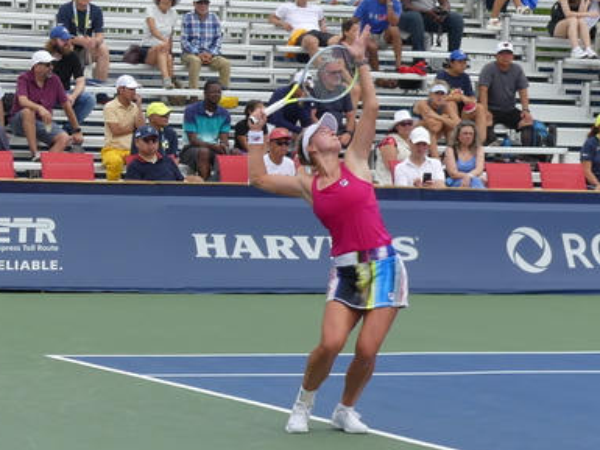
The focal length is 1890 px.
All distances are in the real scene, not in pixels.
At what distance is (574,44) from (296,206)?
26.1ft

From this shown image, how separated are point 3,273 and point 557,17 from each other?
11.1m

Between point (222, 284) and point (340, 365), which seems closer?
point (340, 365)

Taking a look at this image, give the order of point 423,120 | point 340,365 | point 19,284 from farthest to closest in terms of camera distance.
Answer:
1. point 423,120
2. point 19,284
3. point 340,365

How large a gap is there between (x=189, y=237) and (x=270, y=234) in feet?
2.84

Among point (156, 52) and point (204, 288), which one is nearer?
point (204, 288)

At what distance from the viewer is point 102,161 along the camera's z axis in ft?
73.6

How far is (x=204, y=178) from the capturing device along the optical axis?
2146 centimetres

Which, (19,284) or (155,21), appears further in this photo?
(155,21)

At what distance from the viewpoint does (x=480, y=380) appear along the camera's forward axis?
1401 cm

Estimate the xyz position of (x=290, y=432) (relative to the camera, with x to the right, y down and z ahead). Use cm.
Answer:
(-6, 125, 1136)

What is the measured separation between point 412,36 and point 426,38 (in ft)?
2.11

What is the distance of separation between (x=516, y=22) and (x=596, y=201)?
752 cm

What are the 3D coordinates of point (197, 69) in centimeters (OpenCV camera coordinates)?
(-132, -200, 2443)

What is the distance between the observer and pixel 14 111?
22.6 meters

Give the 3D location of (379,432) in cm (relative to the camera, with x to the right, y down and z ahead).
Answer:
(49, 128, 1160)

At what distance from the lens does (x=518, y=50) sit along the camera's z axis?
2758cm

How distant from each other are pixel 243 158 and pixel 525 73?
22.0 ft

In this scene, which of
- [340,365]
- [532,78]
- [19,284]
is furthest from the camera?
[532,78]

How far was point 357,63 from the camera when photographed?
11.3 meters

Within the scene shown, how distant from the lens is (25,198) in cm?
1922

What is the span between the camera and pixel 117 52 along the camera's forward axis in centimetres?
2543

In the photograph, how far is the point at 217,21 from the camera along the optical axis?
81.5ft
